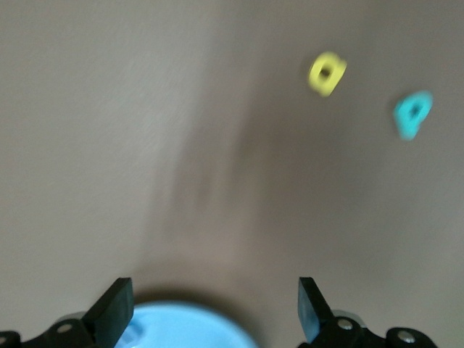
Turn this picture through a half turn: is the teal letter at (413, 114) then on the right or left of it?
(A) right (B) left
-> B
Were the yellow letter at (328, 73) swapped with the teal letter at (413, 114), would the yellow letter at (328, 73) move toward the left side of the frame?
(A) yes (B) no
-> B
